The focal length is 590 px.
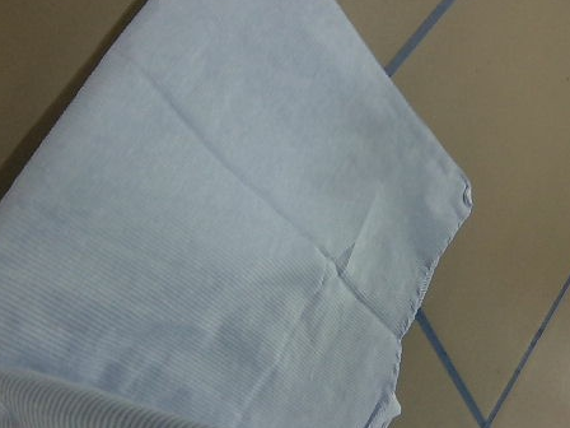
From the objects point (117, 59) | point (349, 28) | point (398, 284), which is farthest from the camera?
point (398, 284)

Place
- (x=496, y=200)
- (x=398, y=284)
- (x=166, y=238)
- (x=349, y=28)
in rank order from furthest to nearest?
(x=496, y=200) > (x=398, y=284) > (x=349, y=28) > (x=166, y=238)

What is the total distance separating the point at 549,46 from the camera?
24.25 inches

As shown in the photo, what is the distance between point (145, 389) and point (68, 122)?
159 mm

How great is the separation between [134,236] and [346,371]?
222 millimetres

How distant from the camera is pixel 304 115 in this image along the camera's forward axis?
0.403m

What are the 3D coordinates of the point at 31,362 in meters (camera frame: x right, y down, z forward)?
(-0.132, 0.077, 0.305)

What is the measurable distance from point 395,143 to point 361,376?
19.2cm

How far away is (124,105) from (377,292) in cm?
26.0

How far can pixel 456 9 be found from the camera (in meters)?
0.507

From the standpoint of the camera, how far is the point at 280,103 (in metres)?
0.389

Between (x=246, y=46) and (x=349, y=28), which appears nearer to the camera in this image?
(x=246, y=46)

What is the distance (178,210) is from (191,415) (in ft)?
0.425

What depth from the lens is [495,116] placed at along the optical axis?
56.9cm

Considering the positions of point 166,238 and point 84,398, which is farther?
point 166,238

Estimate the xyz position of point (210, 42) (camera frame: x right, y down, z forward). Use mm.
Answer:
(-44, -102, 351)

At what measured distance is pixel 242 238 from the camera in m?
0.391

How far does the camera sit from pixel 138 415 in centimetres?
20.0

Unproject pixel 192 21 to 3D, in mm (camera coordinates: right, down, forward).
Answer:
(-53, -112, 341)

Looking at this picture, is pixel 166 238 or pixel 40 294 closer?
pixel 40 294

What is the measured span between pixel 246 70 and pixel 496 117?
0.998 feet

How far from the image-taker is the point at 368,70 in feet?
1.443

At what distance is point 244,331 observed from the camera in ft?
1.321
